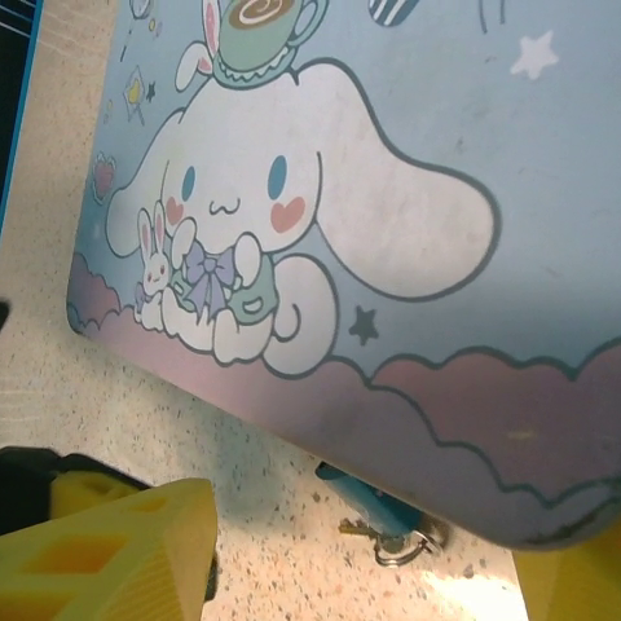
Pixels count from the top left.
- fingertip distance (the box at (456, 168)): 6 cm.
